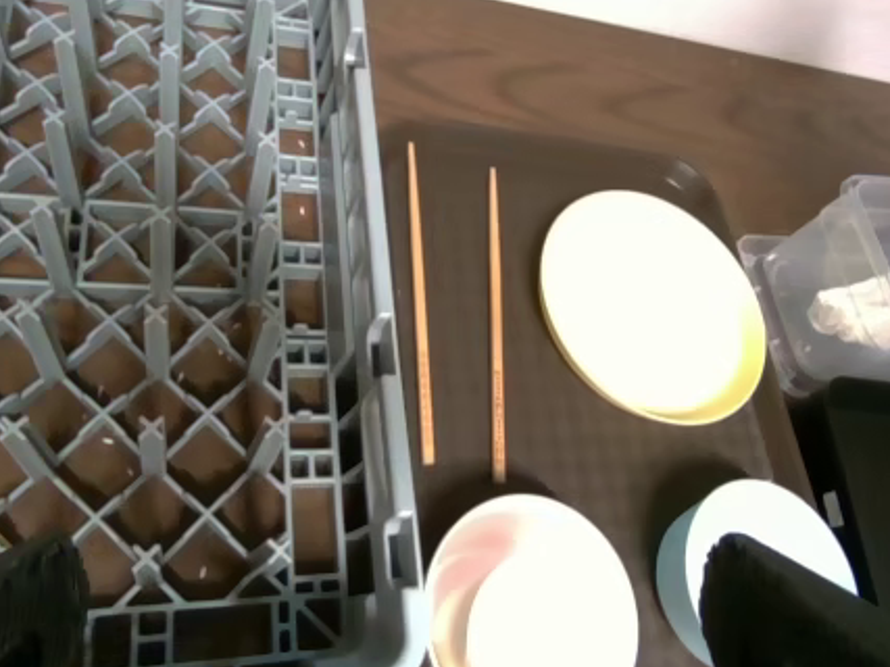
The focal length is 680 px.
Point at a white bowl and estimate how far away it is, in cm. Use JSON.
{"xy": [530, 588], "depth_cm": 38.6}
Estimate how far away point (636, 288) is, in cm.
50.7
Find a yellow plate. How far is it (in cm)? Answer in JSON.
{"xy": [651, 307], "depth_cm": 50.3}
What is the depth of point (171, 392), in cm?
37.5
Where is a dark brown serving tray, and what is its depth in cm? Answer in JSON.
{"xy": [622, 465], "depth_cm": 44.6}
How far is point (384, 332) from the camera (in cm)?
33.3
